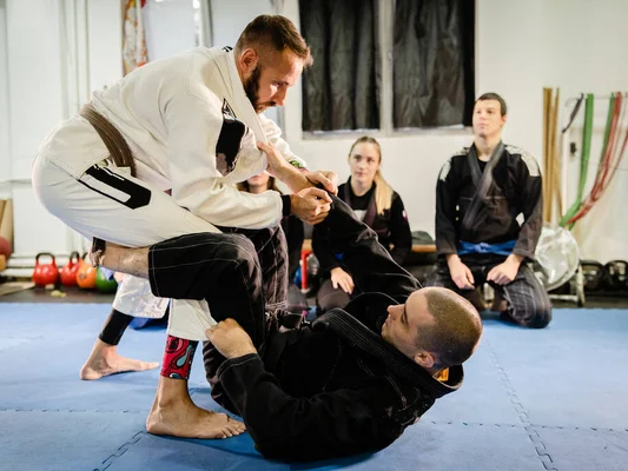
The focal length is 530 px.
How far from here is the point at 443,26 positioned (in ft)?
18.2

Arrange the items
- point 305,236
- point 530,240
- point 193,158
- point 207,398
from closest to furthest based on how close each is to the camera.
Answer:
point 193,158
point 207,398
point 530,240
point 305,236

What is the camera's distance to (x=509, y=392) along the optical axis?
89.8 inches

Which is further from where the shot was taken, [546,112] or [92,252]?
[546,112]

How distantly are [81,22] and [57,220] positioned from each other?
7.71 ft

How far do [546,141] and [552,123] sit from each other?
7.8 inches

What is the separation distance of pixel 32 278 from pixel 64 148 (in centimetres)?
463

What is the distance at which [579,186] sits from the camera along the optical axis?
535cm

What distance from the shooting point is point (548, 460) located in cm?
163

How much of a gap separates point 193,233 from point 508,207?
9.71 feet

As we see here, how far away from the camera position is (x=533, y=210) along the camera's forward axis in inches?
155

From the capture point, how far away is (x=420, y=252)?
4817 mm

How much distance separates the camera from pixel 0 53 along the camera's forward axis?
6.50 meters

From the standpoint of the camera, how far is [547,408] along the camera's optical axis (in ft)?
6.87

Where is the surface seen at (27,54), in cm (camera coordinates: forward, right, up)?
(617, -335, 212)

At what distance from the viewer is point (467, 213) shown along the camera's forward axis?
4.07 meters

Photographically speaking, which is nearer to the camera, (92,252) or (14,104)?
(92,252)

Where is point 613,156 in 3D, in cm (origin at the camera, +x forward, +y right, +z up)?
(537, 305, 81)

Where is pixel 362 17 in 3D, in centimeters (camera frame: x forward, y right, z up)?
(565, 52, 234)

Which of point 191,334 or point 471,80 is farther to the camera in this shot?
point 471,80

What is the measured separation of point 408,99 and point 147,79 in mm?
4237

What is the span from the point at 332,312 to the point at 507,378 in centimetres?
122

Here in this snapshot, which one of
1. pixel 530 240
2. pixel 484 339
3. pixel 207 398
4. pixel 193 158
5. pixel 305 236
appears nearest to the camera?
pixel 193 158
